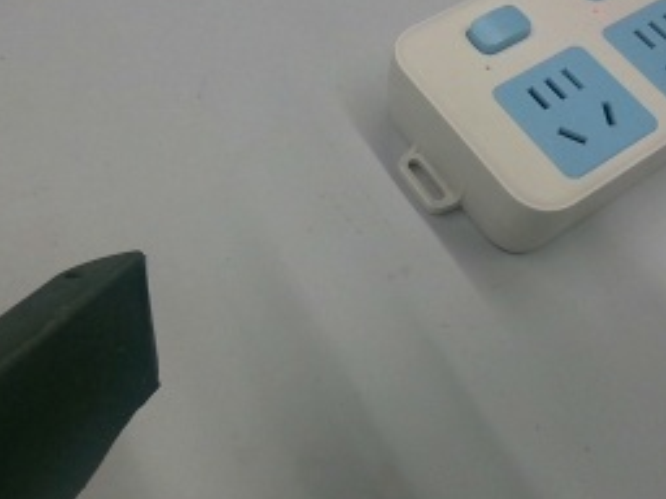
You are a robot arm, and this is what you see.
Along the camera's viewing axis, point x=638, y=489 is 0.136 m out.
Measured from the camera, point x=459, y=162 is 0.153 m away.
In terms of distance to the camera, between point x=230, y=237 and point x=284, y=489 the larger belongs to point x=230, y=237.
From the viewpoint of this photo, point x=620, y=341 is 0.151 m away.
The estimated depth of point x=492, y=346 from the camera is 0.152 m.
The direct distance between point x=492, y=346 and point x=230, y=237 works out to 0.080 m.
